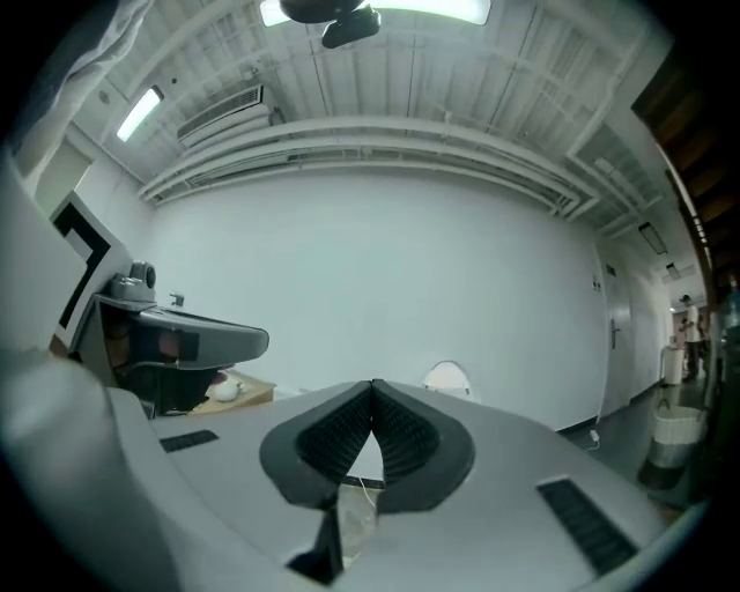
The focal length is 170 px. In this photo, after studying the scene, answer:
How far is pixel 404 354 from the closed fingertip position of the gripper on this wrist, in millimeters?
1027

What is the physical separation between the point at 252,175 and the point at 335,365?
6.547 feet

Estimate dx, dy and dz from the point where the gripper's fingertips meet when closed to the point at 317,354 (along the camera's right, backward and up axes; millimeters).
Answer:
(-339, -971, -333)

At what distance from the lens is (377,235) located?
1.254 m

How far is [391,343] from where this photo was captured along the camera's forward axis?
1076mm

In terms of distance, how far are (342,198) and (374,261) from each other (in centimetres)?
65.1

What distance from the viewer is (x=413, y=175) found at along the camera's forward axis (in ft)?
4.573

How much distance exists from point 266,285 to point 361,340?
32.22 inches

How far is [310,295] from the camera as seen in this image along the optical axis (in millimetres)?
1169

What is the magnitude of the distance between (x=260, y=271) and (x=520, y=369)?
2090mm

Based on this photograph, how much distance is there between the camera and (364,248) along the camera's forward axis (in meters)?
1.233

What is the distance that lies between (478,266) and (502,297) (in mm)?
294

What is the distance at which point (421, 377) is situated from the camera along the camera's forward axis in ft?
3.338

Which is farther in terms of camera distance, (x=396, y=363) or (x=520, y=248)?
(x=520, y=248)

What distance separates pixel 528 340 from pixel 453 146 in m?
1.598

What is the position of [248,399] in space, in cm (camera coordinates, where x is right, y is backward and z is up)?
(-66.1, -74.6, -56.3)

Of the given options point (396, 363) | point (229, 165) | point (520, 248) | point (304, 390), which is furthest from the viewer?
point (229, 165)

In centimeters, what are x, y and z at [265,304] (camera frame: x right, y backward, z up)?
(-77.1, -116.8, -7.0)

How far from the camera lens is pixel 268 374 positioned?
1.056m

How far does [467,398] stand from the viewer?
880mm

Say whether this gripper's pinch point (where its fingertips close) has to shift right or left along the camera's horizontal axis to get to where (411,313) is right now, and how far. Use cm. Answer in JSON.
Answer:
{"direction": "right", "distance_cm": 27.0}

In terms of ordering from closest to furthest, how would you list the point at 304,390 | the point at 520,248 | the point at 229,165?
the point at 304,390, the point at 520,248, the point at 229,165

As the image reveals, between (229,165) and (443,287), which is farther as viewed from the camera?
(229,165)

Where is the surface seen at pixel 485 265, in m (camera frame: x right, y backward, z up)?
(0.860, -1.169, 0.224)

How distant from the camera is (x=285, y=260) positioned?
48.70 inches

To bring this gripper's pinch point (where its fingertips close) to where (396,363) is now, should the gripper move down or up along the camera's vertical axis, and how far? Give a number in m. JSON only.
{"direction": "down", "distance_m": 0.377}

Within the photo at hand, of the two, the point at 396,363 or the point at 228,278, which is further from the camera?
the point at 228,278
